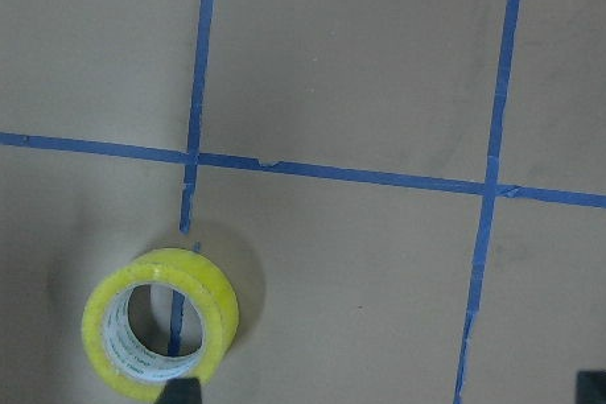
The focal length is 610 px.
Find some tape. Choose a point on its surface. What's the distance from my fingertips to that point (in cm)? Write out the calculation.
Where the fingertips would meet: pixel (385, 389), depth ~ 16.0 cm
Tape: pixel (130, 367), depth ~ 47.7 cm
Ahead = object depth - fingertip depth = 47.7 - 16.0 = 31.7 cm
Right of the fingertips ~ -17.4 cm
Down from the fingertips ~ 9.7 cm
Straight-line distance = sqrt(ahead**2 + right**2 + down**2) = sqrt(31.7**2 + (-17.4)**2 + 9.7**2) = 37.4 cm
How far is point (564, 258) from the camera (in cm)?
49.8
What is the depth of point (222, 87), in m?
0.494
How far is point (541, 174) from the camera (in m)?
0.493
